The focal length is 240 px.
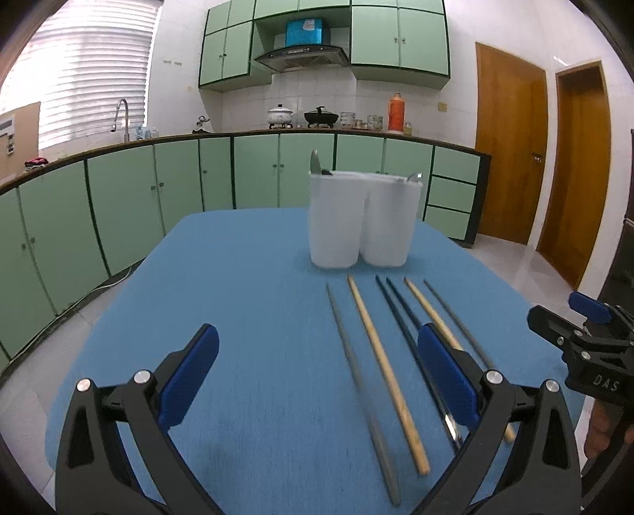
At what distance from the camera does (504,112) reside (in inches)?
59.74

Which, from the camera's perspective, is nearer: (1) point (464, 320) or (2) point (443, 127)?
(1) point (464, 320)

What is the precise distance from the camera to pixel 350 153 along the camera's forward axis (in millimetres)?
1694

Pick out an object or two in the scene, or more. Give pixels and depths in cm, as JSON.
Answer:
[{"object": "white two-compartment holder", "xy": [363, 222], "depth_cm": 32.0}, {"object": "blue-covered counter", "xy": [246, 277], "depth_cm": 29.6}]

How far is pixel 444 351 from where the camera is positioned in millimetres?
80

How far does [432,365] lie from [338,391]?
0.316ft

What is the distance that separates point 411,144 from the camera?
1526 mm

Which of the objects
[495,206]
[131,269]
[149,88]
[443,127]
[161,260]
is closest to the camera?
[161,260]

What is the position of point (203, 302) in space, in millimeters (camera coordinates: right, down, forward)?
(-128, 47, 248)

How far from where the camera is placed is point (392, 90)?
5.904ft

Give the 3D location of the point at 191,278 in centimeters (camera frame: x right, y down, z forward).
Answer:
(-16.7, 2.3, 28.9)

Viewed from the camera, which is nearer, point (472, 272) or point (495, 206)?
point (472, 272)

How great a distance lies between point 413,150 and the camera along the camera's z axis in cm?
154.6

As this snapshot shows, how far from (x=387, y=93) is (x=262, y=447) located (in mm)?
2485

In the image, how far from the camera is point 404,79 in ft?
5.26

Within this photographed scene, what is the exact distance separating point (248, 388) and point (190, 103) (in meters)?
2.64

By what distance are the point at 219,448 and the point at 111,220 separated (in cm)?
142.2

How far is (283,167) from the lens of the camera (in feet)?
6.20
